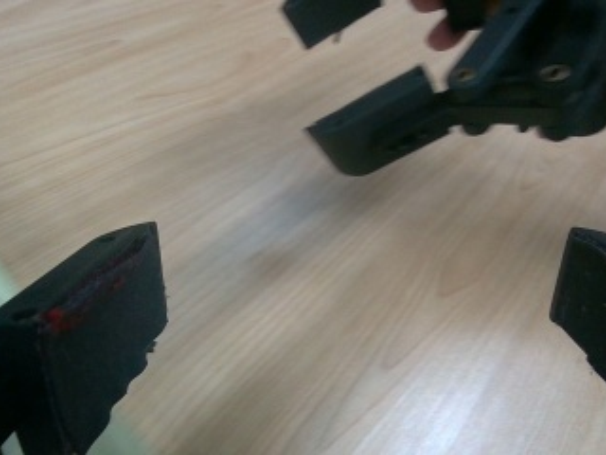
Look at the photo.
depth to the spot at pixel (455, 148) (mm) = 315
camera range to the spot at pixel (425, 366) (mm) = 212
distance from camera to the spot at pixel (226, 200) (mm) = 245
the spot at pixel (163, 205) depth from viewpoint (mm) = 234
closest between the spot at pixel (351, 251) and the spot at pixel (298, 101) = spot at pixel (351, 251)
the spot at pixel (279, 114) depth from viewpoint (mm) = 295
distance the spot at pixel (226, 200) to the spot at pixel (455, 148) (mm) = 184
